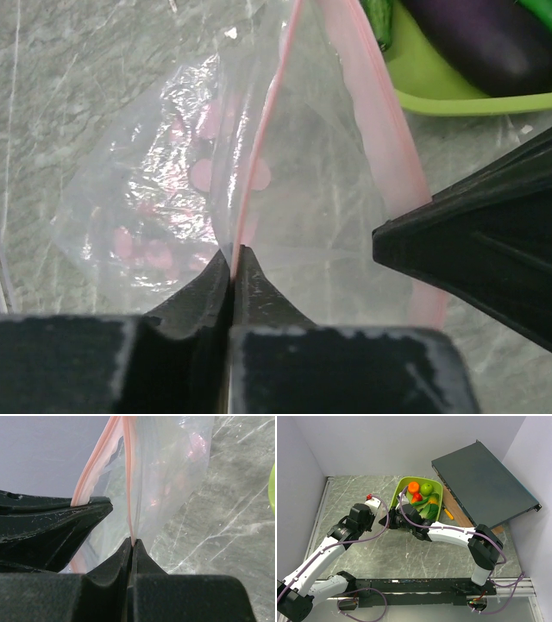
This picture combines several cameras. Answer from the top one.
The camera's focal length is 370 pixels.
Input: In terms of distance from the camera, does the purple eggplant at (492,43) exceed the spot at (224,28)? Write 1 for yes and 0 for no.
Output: 0
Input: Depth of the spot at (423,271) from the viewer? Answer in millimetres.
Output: around 123 millimetres
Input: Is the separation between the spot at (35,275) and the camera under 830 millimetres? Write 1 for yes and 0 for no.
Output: 1
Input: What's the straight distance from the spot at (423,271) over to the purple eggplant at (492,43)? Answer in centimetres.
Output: around 19.7 centimetres
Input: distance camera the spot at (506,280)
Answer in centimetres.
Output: around 10.5 centimetres
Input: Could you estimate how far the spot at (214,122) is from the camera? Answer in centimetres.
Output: around 34.2 centimetres
